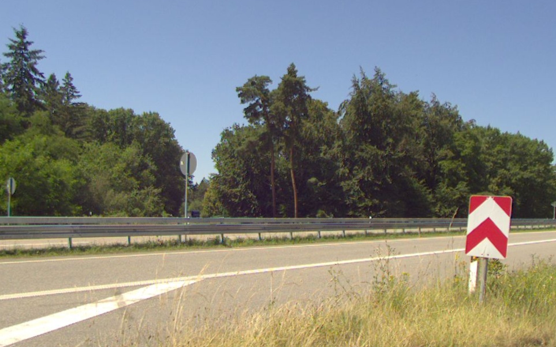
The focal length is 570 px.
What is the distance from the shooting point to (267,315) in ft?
16.7

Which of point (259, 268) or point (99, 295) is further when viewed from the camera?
point (259, 268)

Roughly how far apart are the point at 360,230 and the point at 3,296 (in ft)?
65.8

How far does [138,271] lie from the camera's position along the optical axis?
10117mm

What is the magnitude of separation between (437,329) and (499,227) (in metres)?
2.50

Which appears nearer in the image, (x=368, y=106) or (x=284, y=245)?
(x=284, y=245)

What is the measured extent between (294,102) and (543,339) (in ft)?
231

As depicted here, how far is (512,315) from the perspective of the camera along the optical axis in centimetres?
589

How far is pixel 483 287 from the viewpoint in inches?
210

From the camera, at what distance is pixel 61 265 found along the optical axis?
10.1 meters

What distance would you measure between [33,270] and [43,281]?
4.05 ft

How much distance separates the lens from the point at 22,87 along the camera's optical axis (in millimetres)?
77342

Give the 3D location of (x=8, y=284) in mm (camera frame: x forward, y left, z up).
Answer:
(8142, 4083, -1609)

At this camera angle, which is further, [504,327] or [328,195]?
[328,195]

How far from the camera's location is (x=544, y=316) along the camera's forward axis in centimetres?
612

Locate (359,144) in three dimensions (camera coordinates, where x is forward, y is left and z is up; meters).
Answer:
(78.35, -10.69, 3.68)

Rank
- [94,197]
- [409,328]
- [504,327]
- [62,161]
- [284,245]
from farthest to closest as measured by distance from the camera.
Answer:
[94,197] > [62,161] > [284,245] > [504,327] > [409,328]

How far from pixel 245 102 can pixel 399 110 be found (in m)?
20.9

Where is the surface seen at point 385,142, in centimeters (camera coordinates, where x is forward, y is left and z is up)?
(7611, -1373, 375)

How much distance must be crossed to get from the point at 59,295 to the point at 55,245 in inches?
264

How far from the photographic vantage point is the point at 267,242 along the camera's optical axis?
57.5 ft

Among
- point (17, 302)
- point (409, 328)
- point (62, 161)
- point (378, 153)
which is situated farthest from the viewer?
point (378, 153)

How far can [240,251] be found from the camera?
1446 centimetres
